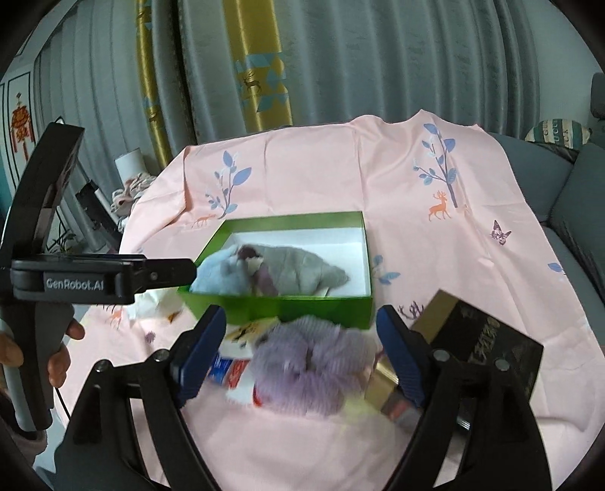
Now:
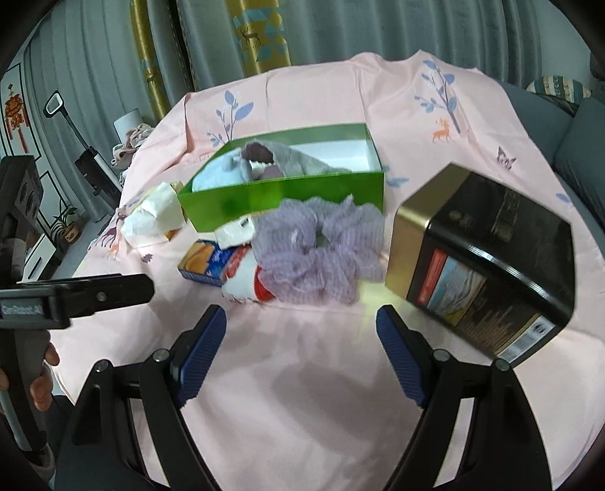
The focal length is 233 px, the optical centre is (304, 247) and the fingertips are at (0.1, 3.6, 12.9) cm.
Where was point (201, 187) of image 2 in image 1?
[199, 287]
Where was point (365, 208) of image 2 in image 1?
[352, 334]
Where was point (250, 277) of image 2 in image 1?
[249, 392]
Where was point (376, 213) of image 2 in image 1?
[361, 340]
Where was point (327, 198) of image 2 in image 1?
[319, 315]
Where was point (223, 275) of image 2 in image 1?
[225, 381]
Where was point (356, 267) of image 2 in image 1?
[339, 389]
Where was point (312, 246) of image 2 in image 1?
[302, 370]
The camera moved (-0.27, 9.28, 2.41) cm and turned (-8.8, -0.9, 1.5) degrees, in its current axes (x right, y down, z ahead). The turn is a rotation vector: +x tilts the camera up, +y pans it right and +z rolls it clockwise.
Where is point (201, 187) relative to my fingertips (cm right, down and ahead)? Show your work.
Same point in image 1: (199, 287)
Lens distortion: too large to triangulate
Depth by eye ≈ 28.7 cm
Right of the camera ≈ -14.0 cm
Down from the camera ≈ -8.2 cm
From the fingertips = (right, down, depth) − fingertips = (-14.0, -8.2, 28.7) − (0.1, 3.6, 12.9) = (-14.1, -11.8, 15.8) cm
Between the fingers? no
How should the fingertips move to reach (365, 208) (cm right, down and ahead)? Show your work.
Same point in image 1: (352, 334)
Lens distortion: too large to triangulate
Depth by eye ≈ 21.2 cm
Right of the camera ≈ 5.8 cm
Down from the camera ≈ -3.7 cm
From the fingertips = (right, down, depth) − fingertips = (5.8, -3.7, 21.2) − (0.1, 3.6, 12.9) = (5.7, -7.3, 8.3) cm
Between the fingers? no
